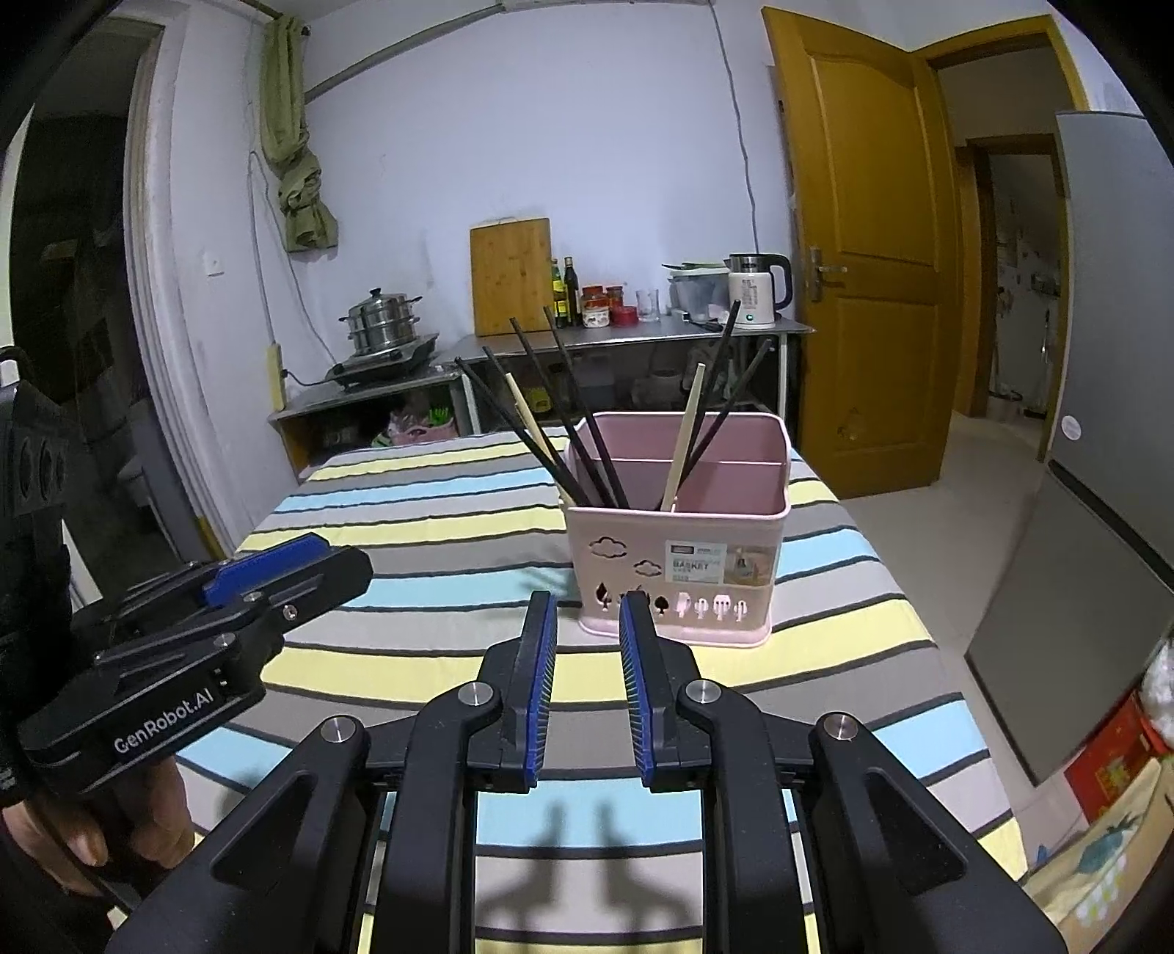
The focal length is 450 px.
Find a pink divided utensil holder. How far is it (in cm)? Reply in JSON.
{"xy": [703, 561], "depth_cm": 27.8}
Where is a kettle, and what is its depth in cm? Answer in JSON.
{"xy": [752, 279], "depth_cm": 117.7}
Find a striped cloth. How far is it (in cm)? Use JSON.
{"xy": [585, 859], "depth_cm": 17.9}
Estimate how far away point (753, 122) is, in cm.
125.4
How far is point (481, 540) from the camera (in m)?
0.462
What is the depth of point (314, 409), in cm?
131.6
